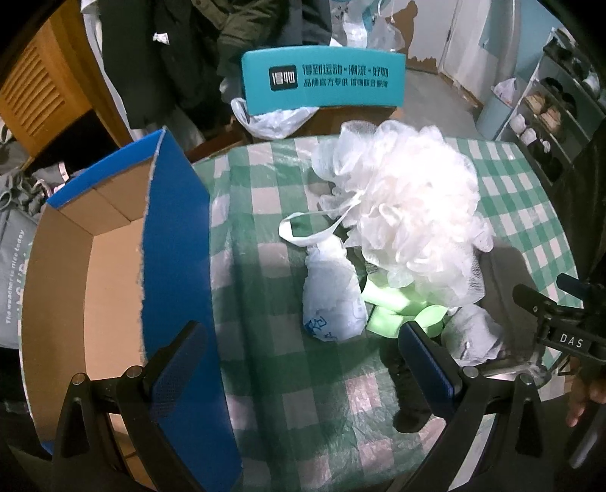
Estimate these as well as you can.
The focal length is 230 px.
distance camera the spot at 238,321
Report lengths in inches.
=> 7.7
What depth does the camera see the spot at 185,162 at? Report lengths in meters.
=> 0.187
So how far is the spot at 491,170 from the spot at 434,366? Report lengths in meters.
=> 0.396
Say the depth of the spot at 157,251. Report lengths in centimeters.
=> 12.4
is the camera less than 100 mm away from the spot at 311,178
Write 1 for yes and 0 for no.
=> 0
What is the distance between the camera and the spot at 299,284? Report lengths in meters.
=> 0.212
